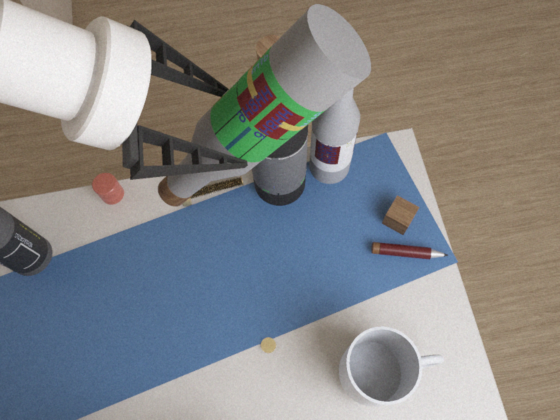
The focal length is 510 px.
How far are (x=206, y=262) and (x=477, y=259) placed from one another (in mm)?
1025

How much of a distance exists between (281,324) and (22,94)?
1.534 feet

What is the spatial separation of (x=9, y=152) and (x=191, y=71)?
149.1cm

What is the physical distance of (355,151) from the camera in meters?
0.780

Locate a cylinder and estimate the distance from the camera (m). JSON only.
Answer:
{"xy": [108, 188], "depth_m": 0.726}

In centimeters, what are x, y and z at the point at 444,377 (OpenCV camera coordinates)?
(21.1, 21.5, 65.8)

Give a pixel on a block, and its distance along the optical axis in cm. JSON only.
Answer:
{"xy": [400, 215], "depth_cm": 70.3}

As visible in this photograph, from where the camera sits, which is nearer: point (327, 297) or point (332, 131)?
point (332, 131)

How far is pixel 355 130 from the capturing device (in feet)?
2.098

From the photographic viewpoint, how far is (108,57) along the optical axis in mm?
310

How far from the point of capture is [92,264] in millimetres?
723

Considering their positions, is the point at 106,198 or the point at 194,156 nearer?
the point at 194,156

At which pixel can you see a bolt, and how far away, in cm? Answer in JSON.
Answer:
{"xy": [215, 188], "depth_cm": 74.1}

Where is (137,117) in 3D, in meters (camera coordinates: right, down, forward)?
(-0.091, -0.059, 0.329)

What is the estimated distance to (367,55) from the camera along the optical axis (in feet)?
1.195

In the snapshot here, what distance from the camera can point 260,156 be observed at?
407mm

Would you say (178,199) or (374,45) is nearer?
(178,199)

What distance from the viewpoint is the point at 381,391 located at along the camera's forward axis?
64.9 centimetres

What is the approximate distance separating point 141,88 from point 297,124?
11.4cm

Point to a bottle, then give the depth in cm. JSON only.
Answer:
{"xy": [276, 97], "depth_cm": 35.5}

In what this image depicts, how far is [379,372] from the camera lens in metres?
0.658
